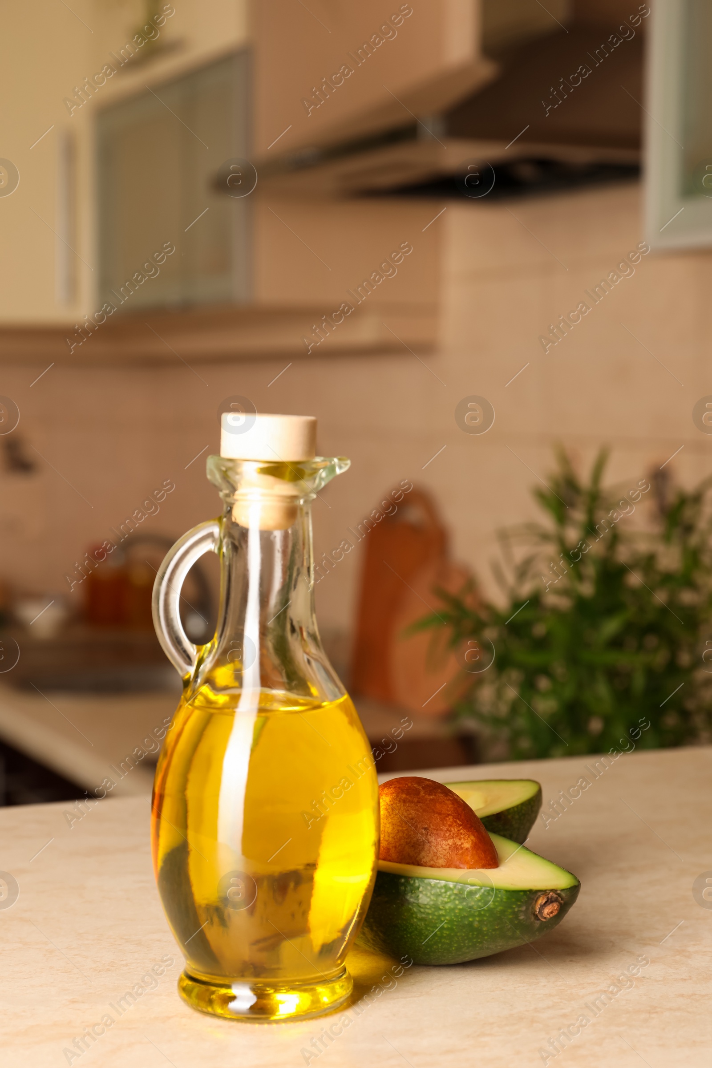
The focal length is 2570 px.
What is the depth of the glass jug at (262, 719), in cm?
81.8
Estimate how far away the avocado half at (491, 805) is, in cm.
93.3
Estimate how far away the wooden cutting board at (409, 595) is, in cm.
284.3
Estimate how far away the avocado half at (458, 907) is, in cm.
84.9
